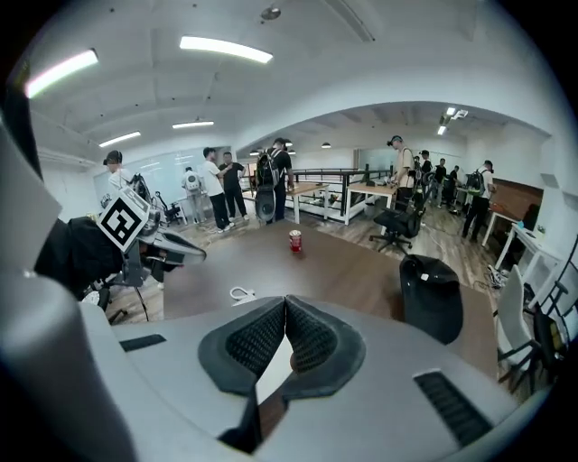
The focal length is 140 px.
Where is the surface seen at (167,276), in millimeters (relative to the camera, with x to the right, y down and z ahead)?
(-533, 216, 473)

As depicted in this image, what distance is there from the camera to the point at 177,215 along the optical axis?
373.5cm

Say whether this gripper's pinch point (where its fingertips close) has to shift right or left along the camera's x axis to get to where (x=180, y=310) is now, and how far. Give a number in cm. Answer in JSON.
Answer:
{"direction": "left", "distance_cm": 33.7}

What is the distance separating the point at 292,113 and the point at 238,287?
3.512m

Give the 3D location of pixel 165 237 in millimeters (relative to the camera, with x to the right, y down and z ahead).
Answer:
(-222, 18, 200)

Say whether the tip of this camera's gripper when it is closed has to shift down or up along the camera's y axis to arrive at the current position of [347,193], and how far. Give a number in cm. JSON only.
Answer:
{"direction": "up", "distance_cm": 72.7}

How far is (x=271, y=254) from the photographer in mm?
604

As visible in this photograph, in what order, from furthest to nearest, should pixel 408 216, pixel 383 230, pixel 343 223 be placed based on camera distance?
pixel 343 223
pixel 383 230
pixel 408 216

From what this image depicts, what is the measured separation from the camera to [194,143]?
3.788 meters

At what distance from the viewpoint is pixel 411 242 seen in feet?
5.789

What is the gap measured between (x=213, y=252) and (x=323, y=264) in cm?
53.6

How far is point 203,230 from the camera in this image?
9.479 feet

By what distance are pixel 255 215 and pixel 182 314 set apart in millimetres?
3310

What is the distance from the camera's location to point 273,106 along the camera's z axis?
110.54 inches

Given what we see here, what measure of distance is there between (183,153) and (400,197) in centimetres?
604.9

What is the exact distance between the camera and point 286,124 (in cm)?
278.3

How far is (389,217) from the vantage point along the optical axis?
150.4cm

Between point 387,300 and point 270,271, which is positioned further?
point 270,271

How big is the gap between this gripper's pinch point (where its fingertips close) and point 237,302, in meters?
0.356

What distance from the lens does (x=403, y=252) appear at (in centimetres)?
147.6

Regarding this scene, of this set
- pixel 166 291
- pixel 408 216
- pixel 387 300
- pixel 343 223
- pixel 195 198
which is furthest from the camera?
pixel 195 198

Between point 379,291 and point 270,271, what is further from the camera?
point 270,271

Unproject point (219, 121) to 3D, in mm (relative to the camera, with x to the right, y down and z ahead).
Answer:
(-2483, -3940, 3966)

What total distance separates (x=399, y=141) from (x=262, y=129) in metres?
3.430

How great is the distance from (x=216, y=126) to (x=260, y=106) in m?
2.065

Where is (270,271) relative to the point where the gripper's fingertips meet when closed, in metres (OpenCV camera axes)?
(-0.057, 0.111, 0.397)

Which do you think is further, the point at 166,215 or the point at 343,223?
the point at 166,215
